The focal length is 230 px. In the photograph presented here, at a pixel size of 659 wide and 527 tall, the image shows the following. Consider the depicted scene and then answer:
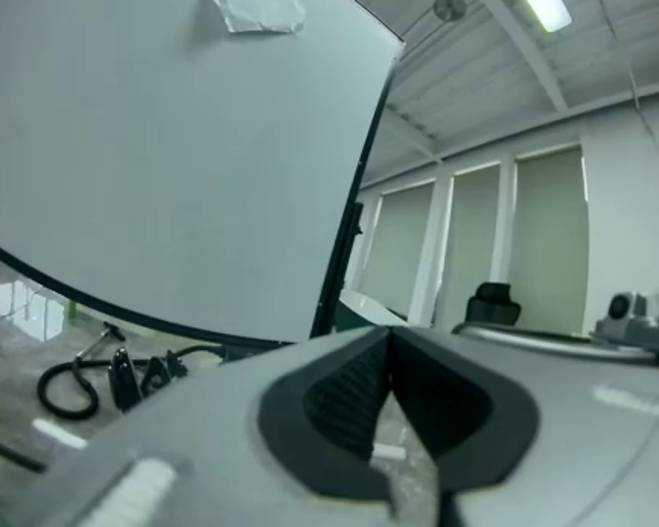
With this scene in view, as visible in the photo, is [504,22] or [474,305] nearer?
[504,22]

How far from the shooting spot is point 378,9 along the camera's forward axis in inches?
38.99

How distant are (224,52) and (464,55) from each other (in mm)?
1915

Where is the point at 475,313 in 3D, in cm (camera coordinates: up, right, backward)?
(-46.0, 117.8, -167.4)

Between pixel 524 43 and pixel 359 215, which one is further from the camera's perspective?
pixel 524 43

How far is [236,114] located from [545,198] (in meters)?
2.397

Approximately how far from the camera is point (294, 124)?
38.0 centimetres

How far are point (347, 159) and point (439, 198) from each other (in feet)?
8.431

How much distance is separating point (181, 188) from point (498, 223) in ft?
7.646

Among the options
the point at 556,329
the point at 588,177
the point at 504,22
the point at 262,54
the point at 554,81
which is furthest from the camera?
the point at 556,329

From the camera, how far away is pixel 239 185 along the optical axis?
361mm

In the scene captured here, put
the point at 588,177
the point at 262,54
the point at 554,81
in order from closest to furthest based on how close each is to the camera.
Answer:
the point at 262,54, the point at 554,81, the point at 588,177

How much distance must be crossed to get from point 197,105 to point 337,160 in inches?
10.76

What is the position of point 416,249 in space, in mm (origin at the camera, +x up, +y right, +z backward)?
(165, 1114, -2821)

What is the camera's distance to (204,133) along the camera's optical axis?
1.050 ft

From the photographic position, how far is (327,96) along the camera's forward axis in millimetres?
397

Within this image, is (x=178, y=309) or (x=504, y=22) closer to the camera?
(x=178, y=309)

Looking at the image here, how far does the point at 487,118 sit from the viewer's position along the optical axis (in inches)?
64.98

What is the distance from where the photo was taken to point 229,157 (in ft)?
1.132

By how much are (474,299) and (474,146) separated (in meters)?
1.784

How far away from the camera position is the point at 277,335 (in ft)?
1.411

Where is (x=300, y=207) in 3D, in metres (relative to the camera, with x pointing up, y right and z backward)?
(0.100, -0.055, -0.415)

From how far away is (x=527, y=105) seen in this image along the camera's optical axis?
1266 mm
